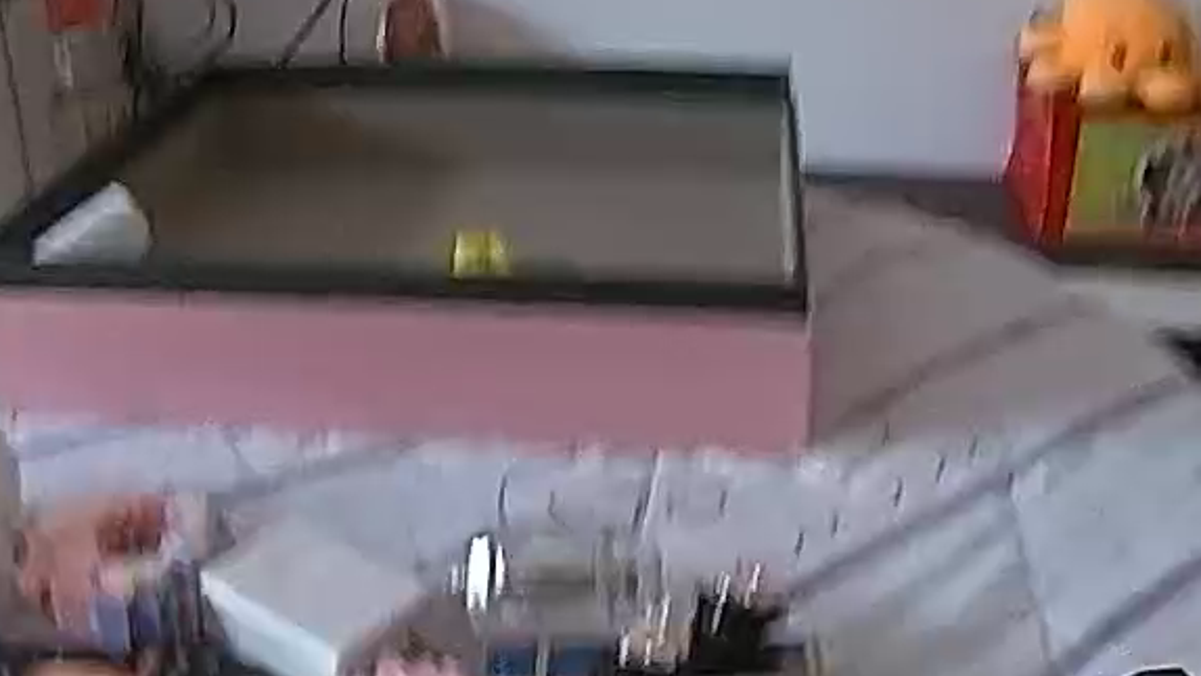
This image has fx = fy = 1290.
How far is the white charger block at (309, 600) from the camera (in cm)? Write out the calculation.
Physical size ≈ 4.3 cm
Opposite edges: (228, 647), (379, 561)
Apparent size = √((379 - 228)² + (647 - 561)²) = 174 px
Distance from the camera = focal length · physical size / apparent size = 1290 · 4.3 / 174 = 31.9 cm
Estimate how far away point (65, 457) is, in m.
0.392
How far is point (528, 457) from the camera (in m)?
0.385
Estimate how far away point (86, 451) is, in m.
0.397
